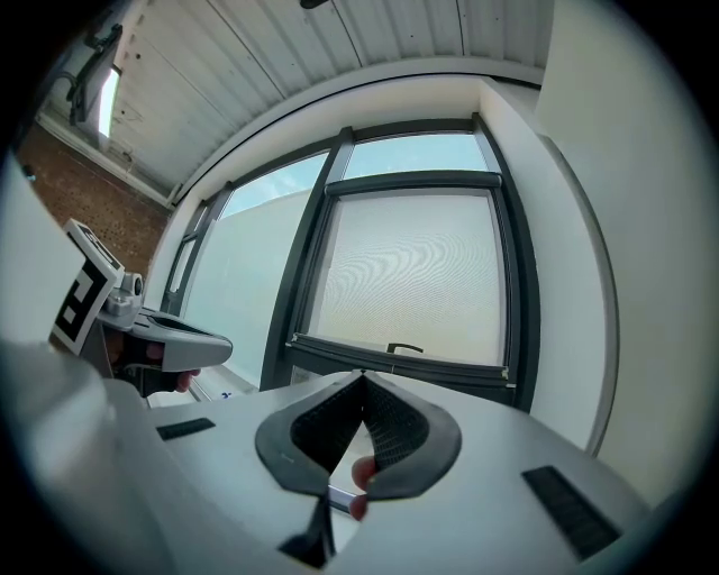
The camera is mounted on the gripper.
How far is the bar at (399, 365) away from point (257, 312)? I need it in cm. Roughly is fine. The distance is about 79 centimetres.
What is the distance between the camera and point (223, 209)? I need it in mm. Roughly 1549 millimetres.
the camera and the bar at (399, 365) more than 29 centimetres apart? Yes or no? Yes.
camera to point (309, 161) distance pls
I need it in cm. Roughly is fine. Depth: 118 centimetres.
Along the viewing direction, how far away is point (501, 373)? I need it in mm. 398 millimetres.
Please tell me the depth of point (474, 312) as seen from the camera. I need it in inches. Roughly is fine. Around 22 inches.
